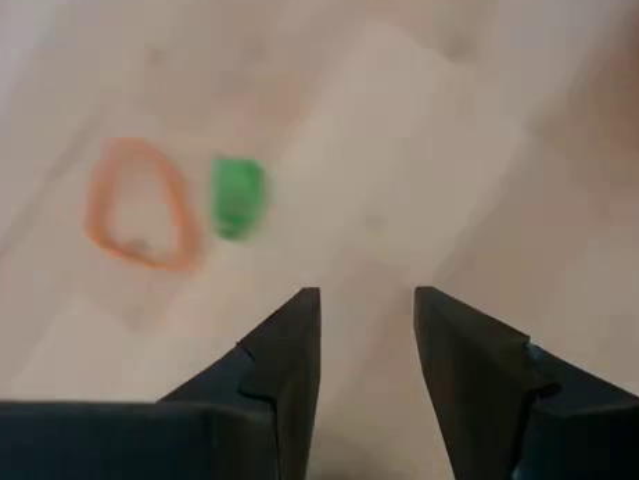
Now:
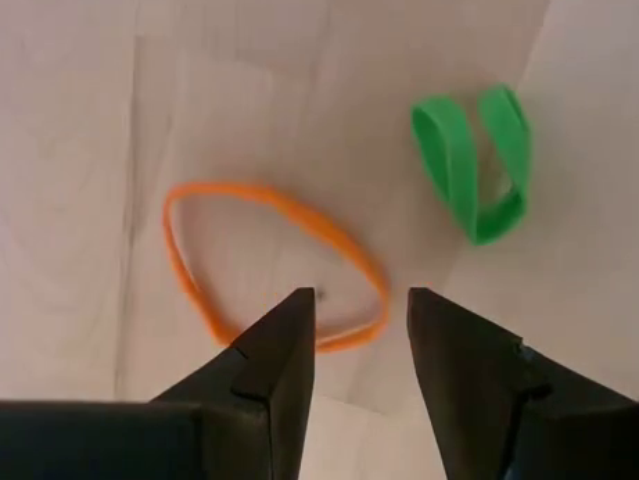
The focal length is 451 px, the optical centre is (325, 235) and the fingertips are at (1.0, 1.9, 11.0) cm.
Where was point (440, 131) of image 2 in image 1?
[219, 173]
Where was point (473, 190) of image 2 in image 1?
[230, 210]
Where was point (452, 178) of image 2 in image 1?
[221, 202]
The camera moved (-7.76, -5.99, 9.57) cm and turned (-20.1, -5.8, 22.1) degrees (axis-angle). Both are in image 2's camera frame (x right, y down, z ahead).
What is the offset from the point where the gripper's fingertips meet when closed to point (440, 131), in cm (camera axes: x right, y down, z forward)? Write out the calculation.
Same point in image 1: (219, 173)
Lens distortion: small
Without the rotation = (219, 173) rotated by (20.1, 5.8, -22.1) degrees = (209, 46)
Disparity in x = 209 - 440 = -231 px
Pixels from centre = 209 - 325 = -116 px
Depth = (focal length * move right - pixels from centre * move ahead) / disparity = (451 * (-7.76) - (-116) * 9.57) / (-231) = (-3499.76 - (-1110.12)) / (-231) = -2389.64 / (-231) = 10.3 cm
Right of the camera = (x - centre x) * depth / focal length = (440 - 325) * 10.3 / 451 = 2.6 cm
Down from the camera = (y - centre y) * depth / focal length = (131 - 235) * 10.3 / 451 = -2.4 cm
From the fingertips = (right, down, depth) - fingertips = (2.6, -2.4, 10.3) - (1.0, 1.9, 11.0) = (1.6, -4.3, -0.7) cm
If I closed now, would that point be between the fingertips? no
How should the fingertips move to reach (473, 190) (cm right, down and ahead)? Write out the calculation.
Same point in image 1: (230, 210)
Lens distortion: small
Without the rotation = (230, 210) rotated by (20.1, 5.8, -22.1) degrees = (237, 80)
Disparity in x = 237 - 473 = -236 px
Pixels from centre = 237 - 325 = -88 px
Depth = (focal length * move right - pixels from centre * move ahead) / disparity = (451 * (-7.76) - (-88) * 9.57) / (-236) = (-3499.76 - (-842.16)) / (-236) = -2657.6 / (-236) = 11.3 cm
Right of the camera = (x - centre x) * depth / focal length = (473 - 325) * 11.3 / 451 = 3.7 cm
Down from the camera = (y - centre y) * depth / focal length = (190 - 235) * 11.3 / 451 = -1.1 cm
From the fingertips = (right, down, depth) - fingertips = (3.7, -1.1, 11.3) - (1.0, 1.9, 11.0) = (2.7, -3.0, 0.3) cm
If I closed now, would that point be between the fingertips? no
